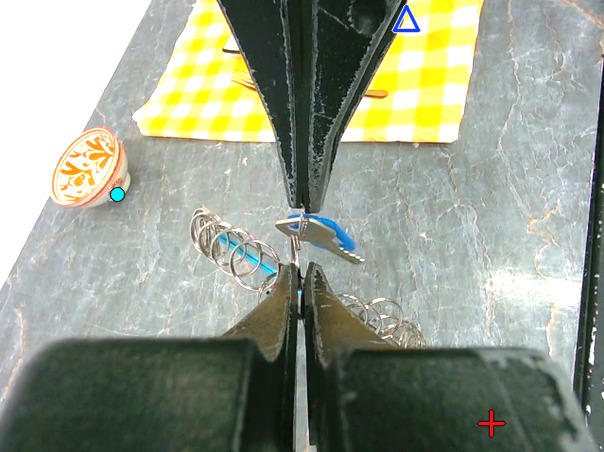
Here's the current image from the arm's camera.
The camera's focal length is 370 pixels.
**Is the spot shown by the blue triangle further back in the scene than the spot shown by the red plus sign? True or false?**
True.

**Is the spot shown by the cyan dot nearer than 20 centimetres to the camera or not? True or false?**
False.

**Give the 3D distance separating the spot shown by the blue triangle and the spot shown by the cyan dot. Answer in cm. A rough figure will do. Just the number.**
43

